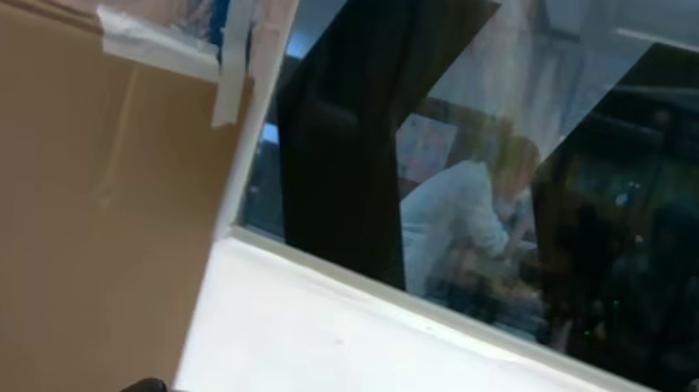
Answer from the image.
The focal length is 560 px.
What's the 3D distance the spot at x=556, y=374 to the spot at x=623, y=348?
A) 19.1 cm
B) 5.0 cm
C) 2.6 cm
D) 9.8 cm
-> D) 9.8 cm
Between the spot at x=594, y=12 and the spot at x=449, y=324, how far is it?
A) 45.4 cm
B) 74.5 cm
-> A) 45.4 cm
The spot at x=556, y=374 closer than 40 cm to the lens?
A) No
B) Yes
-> A) No
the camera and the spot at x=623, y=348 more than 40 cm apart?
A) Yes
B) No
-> A) Yes
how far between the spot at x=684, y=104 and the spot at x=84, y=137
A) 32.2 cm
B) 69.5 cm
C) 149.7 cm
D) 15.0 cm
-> B) 69.5 cm
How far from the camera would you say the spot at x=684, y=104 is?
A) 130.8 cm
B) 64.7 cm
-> B) 64.7 cm
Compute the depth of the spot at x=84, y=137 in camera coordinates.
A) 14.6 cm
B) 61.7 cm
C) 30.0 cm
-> B) 61.7 cm
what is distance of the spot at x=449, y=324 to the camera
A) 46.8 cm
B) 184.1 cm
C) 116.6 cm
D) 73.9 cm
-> D) 73.9 cm
